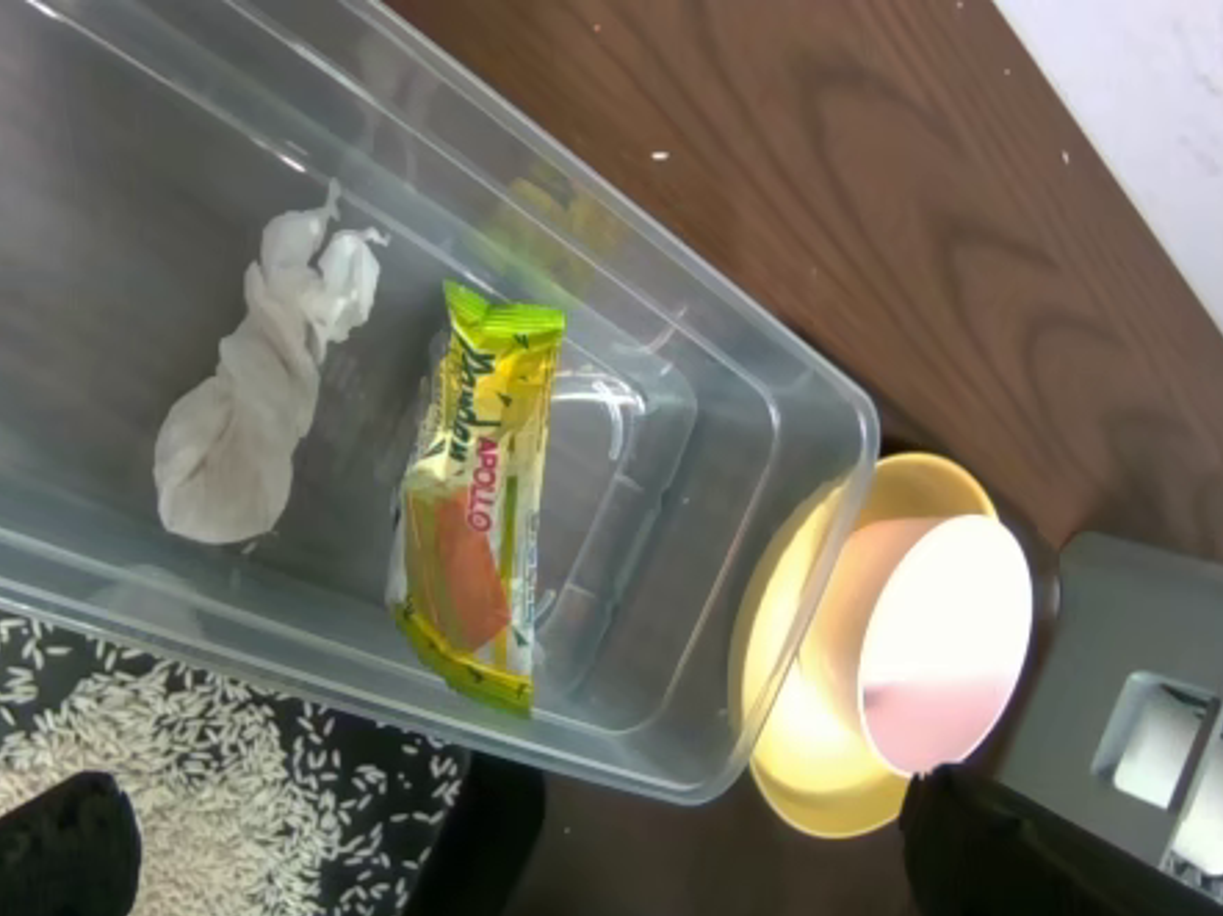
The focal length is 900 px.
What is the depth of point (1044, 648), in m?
0.510
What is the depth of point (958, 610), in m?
0.431
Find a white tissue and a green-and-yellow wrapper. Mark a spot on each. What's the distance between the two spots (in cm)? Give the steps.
White tissue: at (239, 419), depth ≈ 24.7 cm
Green-and-yellow wrapper: at (471, 485), depth ≈ 26.1 cm
Offset across the image ≈ 6.6 cm
Depth offset = 26.1 - 24.7 = 1.4 cm
Distance = sqrt(offset across the image^2 + depth offset^2) = sqrt(6.6^2 + 1.4^2) = 6.7 cm
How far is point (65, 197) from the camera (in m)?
0.242
